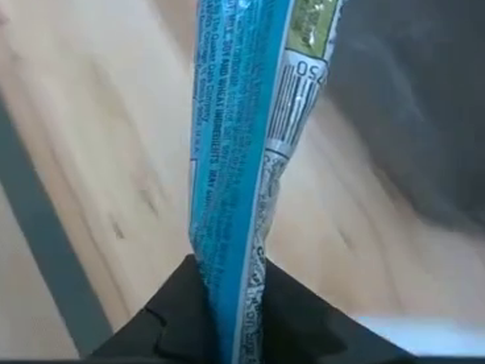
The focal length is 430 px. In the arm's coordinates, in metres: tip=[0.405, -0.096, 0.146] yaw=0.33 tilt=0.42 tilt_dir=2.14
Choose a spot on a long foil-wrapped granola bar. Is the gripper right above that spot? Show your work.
Long foil-wrapped granola bar: at (244, 131)
Where the gripper would land: (225, 241)
Offset right in the image ≈ 0.005 m
Offset up in the image ≈ 0.029 m
Image right, in the arm's axes = (cos(yaw), sin(yaw)) = (cos(0.33), sin(0.33)) = (0.946, 0.324)
Image up, in the arm's axes = (-sin(yaw), cos(yaw)) = (-0.324, 0.946)
Move = offset right × image right + offset up × image up = 0.005 × (0.946, 0.324) + 0.029 × (-0.324, 0.946) = (-0.005, 0.029) m
Goal = tip + move = (0.405, -0.096) + (-0.005, 0.029) = (0.400, -0.067) m
Distance to move = √((-0.005)² + 0.029²) = 0.029 m
Lined up (within 0.02 m)? 0.029 ≥ 0.02, so no
